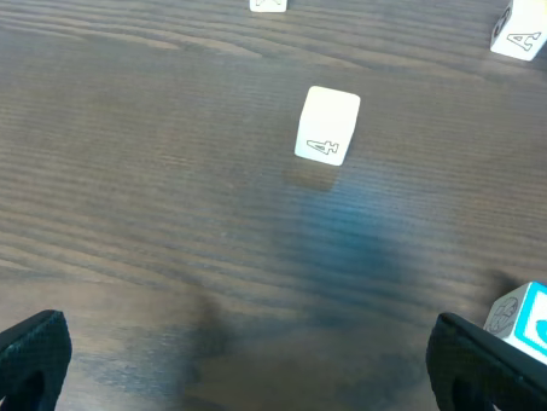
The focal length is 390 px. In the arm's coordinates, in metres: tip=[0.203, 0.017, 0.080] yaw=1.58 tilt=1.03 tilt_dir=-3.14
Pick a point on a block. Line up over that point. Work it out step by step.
Block: at (536, 319)
Going straight down, the gripper lands at: (240, 384)
Error right in the picture ≈ 0.120 m
Error up in the picture ≈ 0.020 m
Picture right, in the arm's axes = (cos(yaw), sin(yaw)) = (cos(1.58), sin(1.58)) = (-0.009, 1.000)
Picture up, in the arm's axes = (-sin(yaw), cos(yaw)) = (-1.000, -0.009)
Move = error right * picture right + error up * picture up = 0.120 * (-0.009, 1.000) + 0.020 * (-1.000, -0.009) = (-0.021, 0.120) m
New position = tip + move = (0.203, 0.017) + (-0.021, 0.120) = (0.182, 0.137) m
Length of the move = sqrt((-0.021)^2 + 0.120^2) = 0.122 m
Lined up to begin with (within 0.02 m)? 0.122 >= 0.02, so no
